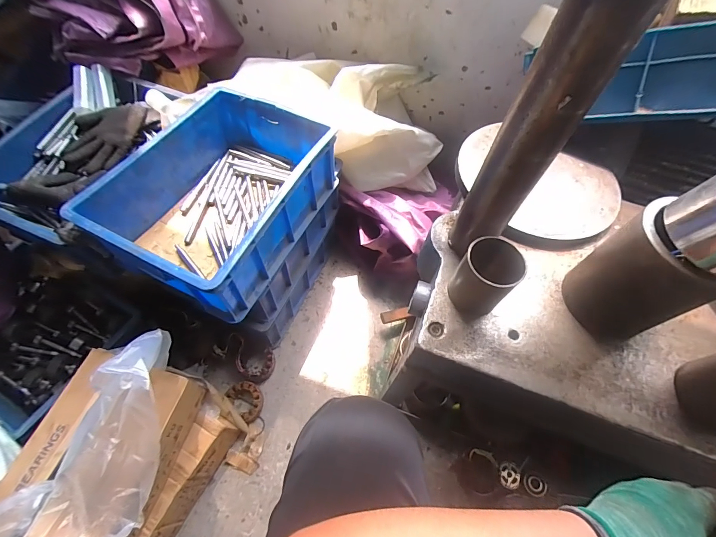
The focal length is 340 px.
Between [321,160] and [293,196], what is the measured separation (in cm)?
10.4

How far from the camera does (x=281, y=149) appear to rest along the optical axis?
747 mm

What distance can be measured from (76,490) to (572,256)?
2.530 ft

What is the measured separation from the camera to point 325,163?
0.672 m

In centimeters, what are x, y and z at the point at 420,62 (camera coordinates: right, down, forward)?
(16.3, -53.7, 88.0)

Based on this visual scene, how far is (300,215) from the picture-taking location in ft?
2.212

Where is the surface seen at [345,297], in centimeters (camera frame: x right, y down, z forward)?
(-3.5, 8.2, 93.4)

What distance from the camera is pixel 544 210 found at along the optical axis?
21.60 inches

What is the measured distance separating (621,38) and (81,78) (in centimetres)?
92.2

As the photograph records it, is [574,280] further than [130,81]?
No

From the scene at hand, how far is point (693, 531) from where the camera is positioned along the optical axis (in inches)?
10.67

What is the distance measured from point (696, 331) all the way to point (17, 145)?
1.181 m

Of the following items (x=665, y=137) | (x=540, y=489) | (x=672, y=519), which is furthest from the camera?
(x=540, y=489)

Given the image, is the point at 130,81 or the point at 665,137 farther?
the point at 130,81

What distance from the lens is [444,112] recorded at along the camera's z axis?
97.7 centimetres

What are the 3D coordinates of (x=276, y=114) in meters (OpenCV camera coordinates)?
(-0.167, -0.315, 0.689)

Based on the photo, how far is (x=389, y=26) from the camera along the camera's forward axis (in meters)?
0.836

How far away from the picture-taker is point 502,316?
17.87 inches

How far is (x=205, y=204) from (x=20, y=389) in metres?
0.534

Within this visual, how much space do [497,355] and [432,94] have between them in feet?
2.583

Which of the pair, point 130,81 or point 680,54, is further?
point 130,81

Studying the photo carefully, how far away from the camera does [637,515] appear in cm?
29.0

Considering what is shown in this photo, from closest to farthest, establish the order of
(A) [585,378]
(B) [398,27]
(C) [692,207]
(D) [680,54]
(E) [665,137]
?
(C) [692,207], (A) [585,378], (D) [680,54], (E) [665,137], (B) [398,27]
